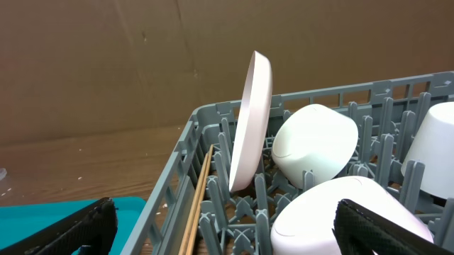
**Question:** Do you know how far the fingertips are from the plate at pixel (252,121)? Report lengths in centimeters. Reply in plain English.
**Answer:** From the fingertips, the distance to the plate comes to 13.3 centimetres.

